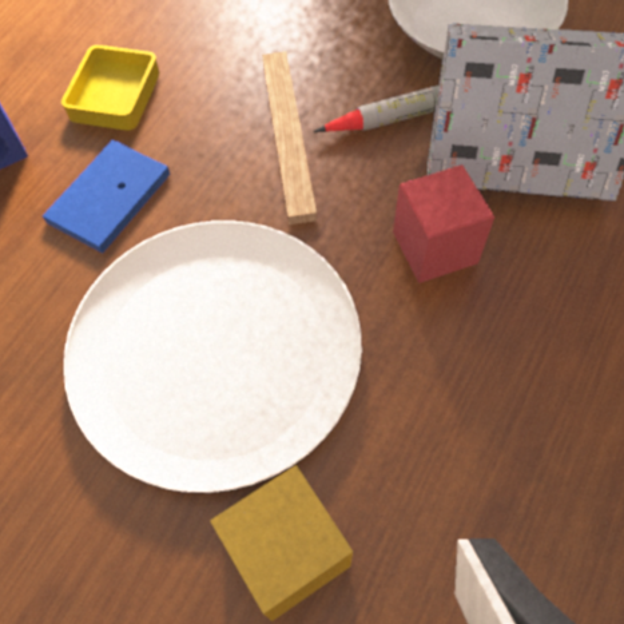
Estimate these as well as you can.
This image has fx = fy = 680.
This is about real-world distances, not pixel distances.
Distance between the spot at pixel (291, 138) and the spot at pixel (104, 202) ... 5.8 in
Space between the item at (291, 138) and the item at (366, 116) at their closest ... 0.4 in
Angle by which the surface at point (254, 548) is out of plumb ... 90 degrees
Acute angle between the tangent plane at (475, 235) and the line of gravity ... 0 degrees
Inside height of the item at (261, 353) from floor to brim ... 0.5 in
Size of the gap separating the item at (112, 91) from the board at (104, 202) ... 0.7 in
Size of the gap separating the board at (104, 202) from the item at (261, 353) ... 0.9 in
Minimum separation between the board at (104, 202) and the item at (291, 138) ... 3.3 in
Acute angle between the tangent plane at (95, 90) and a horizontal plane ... 0 degrees
